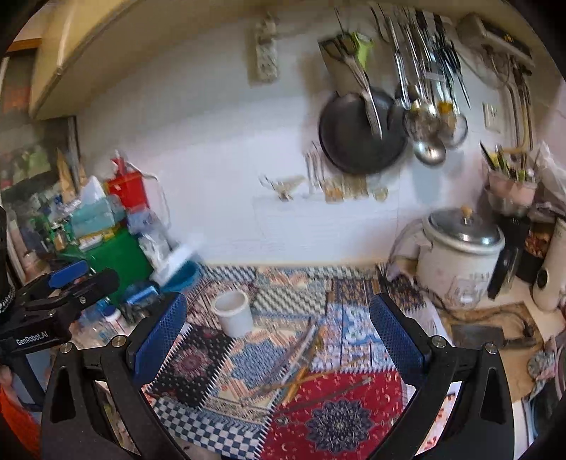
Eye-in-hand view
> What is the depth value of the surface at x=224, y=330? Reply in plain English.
Roughly 48.9 cm from the viewpoint.
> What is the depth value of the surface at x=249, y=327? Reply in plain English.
Roughly 50.0 cm from the viewpoint.
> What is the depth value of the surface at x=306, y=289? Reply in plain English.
Roughly 63.3 cm from the viewpoint.
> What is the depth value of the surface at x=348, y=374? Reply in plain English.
Roughly 35.6 cm from the viewpoint.
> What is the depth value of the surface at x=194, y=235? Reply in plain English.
Roughly 74.8 cm from the viewpoint.
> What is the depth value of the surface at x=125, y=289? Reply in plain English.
Roughly 57.0 cm from the viewpoint.
